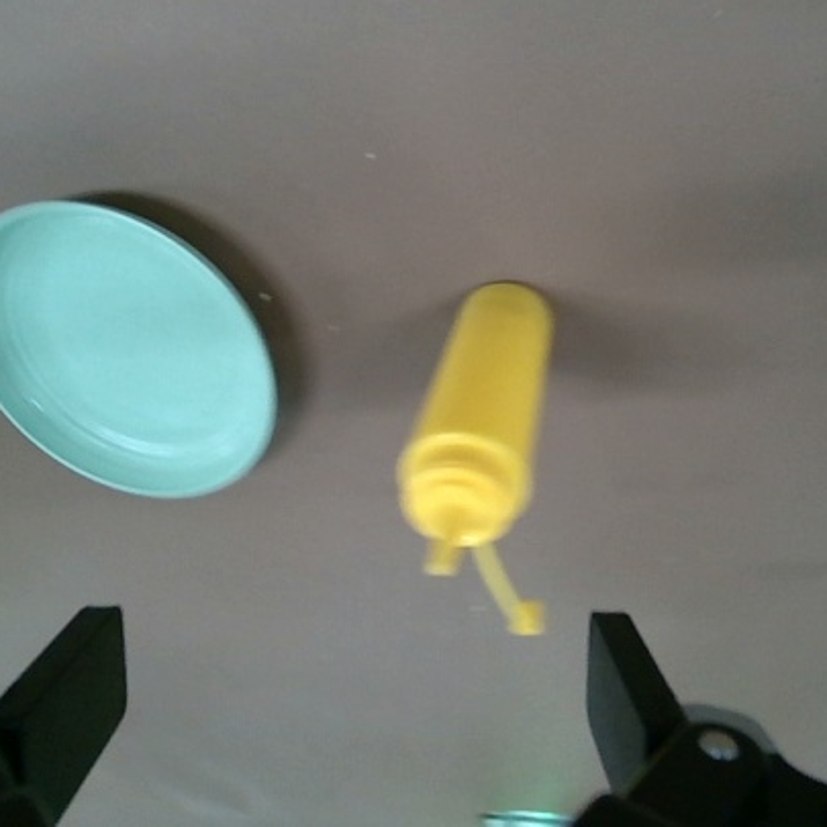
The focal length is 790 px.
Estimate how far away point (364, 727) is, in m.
0.637
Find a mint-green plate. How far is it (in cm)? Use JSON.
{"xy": [111, 342], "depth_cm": 48.2}
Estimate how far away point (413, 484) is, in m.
0.300
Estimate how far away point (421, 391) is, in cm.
45.5
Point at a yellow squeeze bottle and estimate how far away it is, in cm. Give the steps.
Position in the image: (464, 464)
Edge pixels: (403, 454), (532, 459)
Span in pixels = sqrt((532 - 403)**2 + (459 - 454)**2) = 129 px
Physical span ~ 5.0 cm
Distance from the camera = focal length * physical span / span in pixels = 790 * 5.0 / 129 = 30.6 cm
